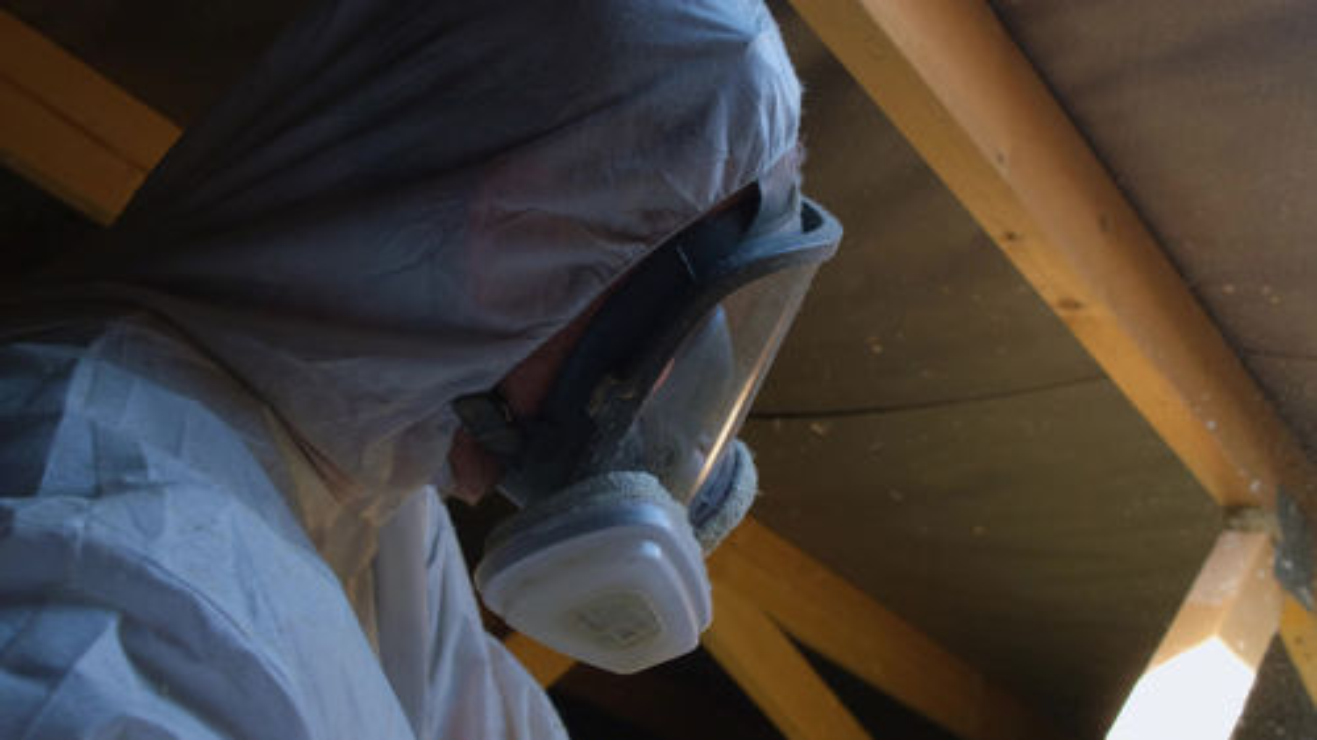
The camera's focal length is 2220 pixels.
Length of the straight line joining the spot at (1141, 190) and the full face respirator mask near (644, 441)? Answer in a sentence. A string stretched from the spot at (1141, 190) to the full face respirator mask near (644, 441) would measure 40.4 cm.
Do you think the full face respirator mask near (644, 441) or the spot at (1141, 190) is closer to the camera? Answer in a sentence. Comparing how far the full face respirator mask near (644, 441) and the spot at (1141, 190) are from the camera, the nearer is the full face respirator mask near (644, 441).
Compute the depth of the spot at (456, 51) in camera coordinates. Answer in a sentence. From where the picture was taken, the spot at (456, 51) is about 94.8 cm away.
From this vantage point, how far off is the spot at (723, 414)? Answer in a sentence. The image puts the spot at (723, 414) at a depth of 102.6 cm.
Along the viewing direction, how far away is the spot at (1231, 188)? Answer in a sentence. Judging by eye, the spot at (1231, 188) is 120.4 cm from the camera.
What's the spatial distance between the spot at (456, 51) and the spot at (1231, 188)? Answer in a sentence. The straight-line distance between the spot at (456, 51) and the spot at (1231, 188) is 47.3 cm.
